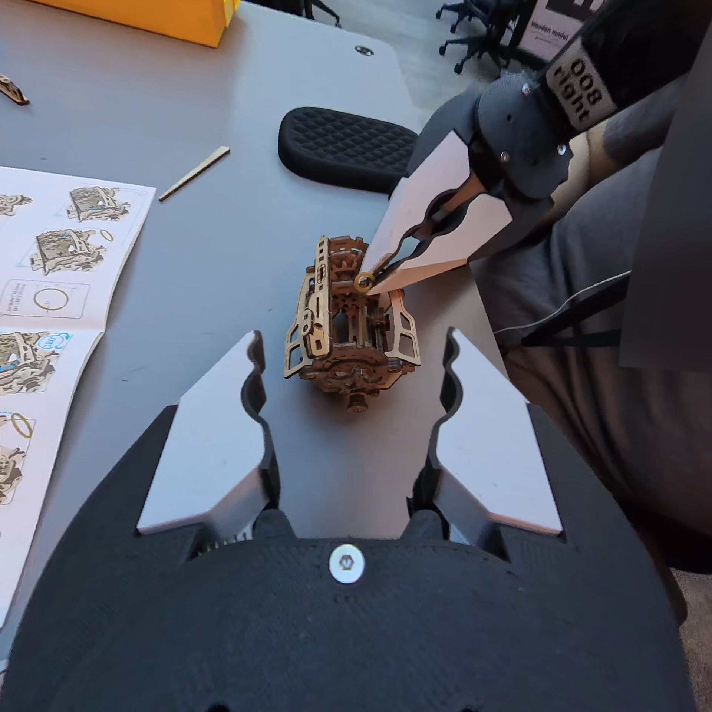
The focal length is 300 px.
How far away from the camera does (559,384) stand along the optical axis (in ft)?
0.912

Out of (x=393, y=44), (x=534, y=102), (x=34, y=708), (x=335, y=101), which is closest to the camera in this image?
(x=34, y=708)

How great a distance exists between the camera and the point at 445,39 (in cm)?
304.4

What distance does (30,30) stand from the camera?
1.109 ft

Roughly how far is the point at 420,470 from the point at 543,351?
181mm

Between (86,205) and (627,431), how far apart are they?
46.8 centimetres

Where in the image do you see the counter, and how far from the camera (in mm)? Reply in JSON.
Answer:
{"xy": [216, 250], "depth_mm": 248}

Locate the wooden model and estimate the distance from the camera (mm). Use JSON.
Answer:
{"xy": [352, 327], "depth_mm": 175}

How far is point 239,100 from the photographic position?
14.33 inches

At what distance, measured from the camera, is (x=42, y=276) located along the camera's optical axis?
19.9cm

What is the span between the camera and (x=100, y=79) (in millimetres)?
323

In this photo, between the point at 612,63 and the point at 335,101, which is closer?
the point at 612,63

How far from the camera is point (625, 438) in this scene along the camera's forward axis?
9.44 inches

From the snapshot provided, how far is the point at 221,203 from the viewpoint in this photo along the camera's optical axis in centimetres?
27.5

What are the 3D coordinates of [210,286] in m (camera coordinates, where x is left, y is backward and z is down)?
(0.112, -0.231, -0.053)

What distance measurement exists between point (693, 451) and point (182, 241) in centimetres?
41.0

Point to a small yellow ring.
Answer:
(364,282)

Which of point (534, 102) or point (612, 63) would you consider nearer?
point (612, 63)

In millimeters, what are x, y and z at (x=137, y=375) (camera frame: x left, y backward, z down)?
(138, -189, 12)

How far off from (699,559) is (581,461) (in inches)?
20.67
